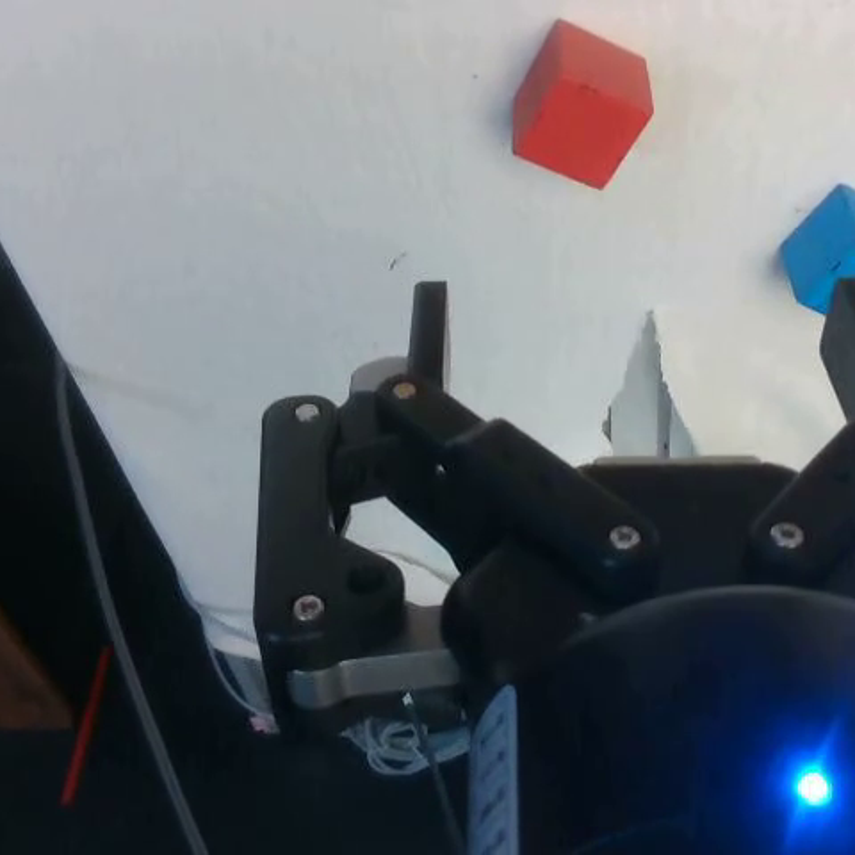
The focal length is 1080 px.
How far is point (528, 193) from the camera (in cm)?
59.4
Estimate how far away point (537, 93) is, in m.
0.513
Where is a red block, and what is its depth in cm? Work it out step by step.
Pixel: (583, 100)
Edge pixels: (552, 171), (612, 44)
Size in the image = √((612 − 552)² + (171 − 44)²) = 140 px
Physical size ≈ 6.6 cm
Distance from the camera = focal length × physical size / size in the image = 1080 × 6.6 / 140 = 50.9 cm
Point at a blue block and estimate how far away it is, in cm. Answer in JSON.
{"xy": [854, 246], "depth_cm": 55.9}
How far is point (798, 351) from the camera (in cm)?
67.8
